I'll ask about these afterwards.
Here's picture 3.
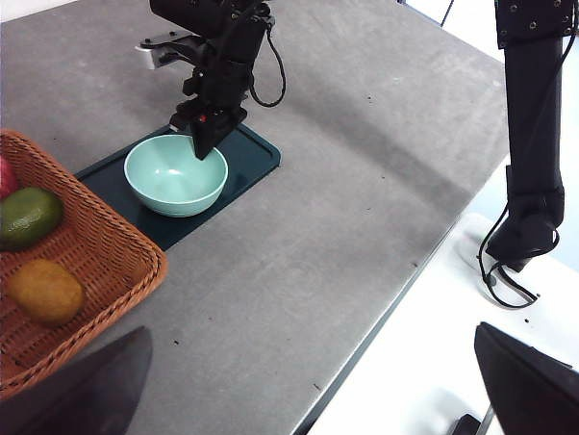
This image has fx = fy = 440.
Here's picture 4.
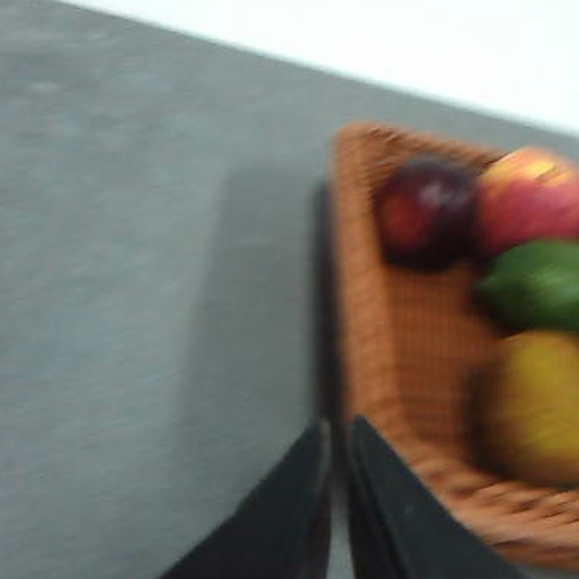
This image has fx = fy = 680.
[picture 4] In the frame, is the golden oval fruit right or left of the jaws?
Right.

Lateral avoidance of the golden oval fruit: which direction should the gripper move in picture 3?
Right.

